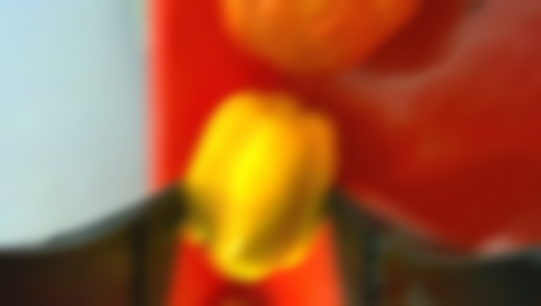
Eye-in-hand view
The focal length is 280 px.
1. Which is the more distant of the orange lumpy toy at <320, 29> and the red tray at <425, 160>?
red tray
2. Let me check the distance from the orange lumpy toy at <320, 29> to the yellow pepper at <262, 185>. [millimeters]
59
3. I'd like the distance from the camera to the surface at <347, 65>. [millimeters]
101
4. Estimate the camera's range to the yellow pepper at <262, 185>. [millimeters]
111
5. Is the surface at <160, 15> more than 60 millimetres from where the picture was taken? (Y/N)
Y
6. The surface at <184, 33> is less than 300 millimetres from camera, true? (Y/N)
Y
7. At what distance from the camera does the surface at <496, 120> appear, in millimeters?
106
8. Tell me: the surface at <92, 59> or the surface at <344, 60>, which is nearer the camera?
surface at <344, 60>
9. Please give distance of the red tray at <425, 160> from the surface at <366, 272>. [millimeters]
64
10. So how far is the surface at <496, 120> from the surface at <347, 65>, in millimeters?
61
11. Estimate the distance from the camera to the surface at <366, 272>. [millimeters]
91
